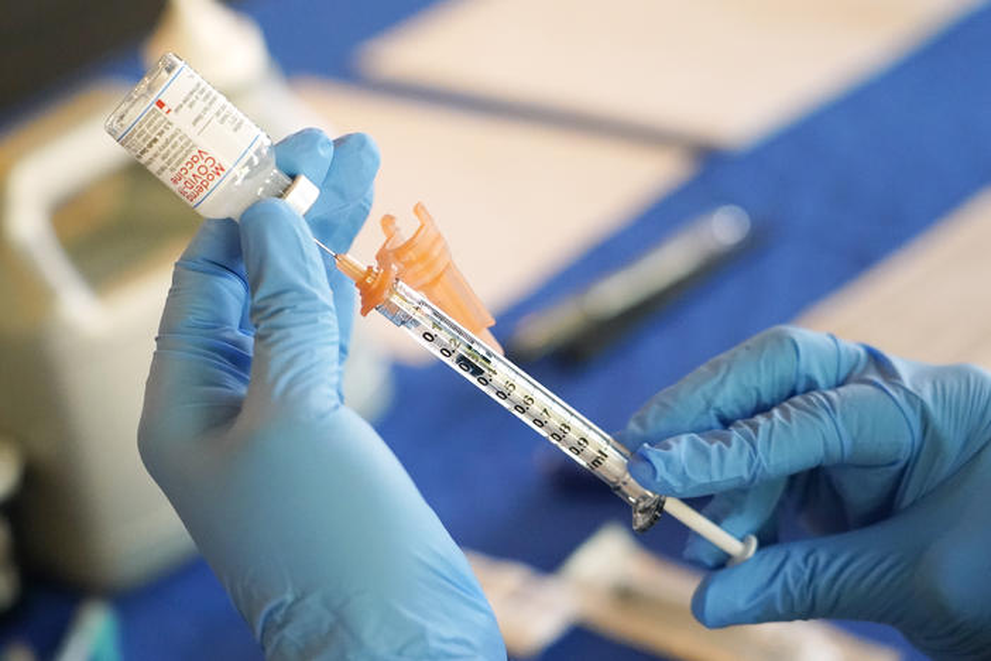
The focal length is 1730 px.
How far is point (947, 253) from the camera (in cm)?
63.0
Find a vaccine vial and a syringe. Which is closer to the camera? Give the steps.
Vaccine vial: at (201, 143), depth ≈ 38.7 cm
Syringe: at (530, 399), depth ≈ 43.1 cm
Compare the depths: 38.7 < 43.1
Closer to the camera: vaccine vial
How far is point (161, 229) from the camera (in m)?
0.60
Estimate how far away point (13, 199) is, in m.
0.54
